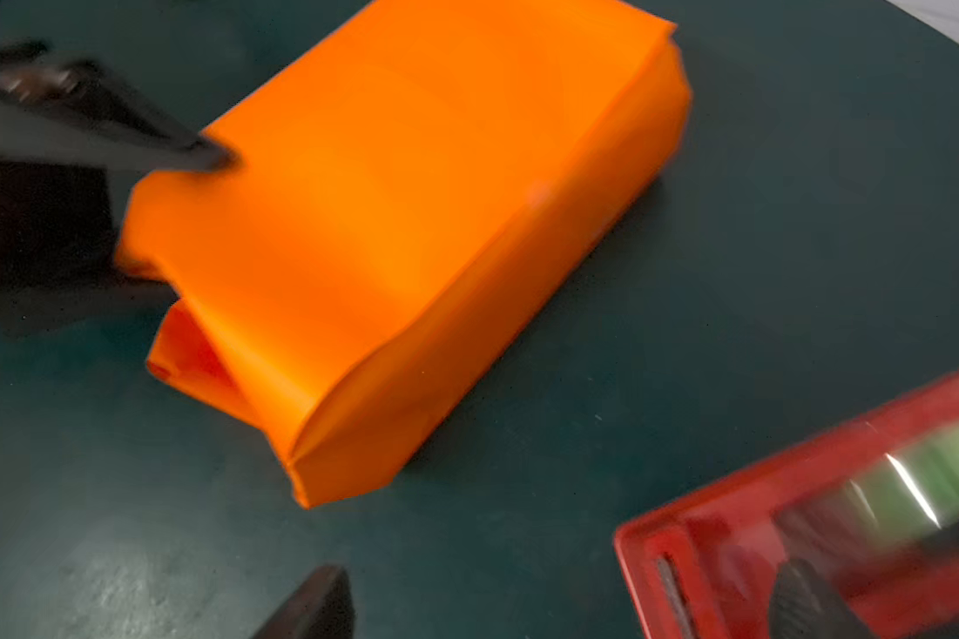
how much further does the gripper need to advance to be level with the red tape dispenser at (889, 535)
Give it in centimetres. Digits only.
7.0
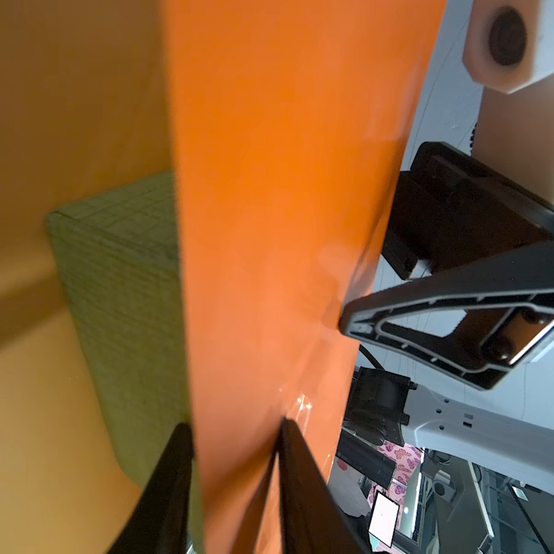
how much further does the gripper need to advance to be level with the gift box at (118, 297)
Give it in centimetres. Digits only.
1.0
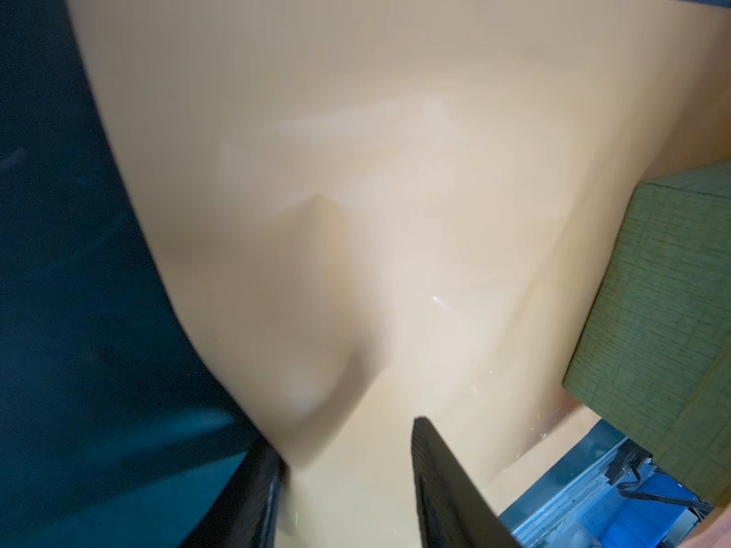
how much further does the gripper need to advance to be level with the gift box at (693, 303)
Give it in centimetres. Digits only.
4.7
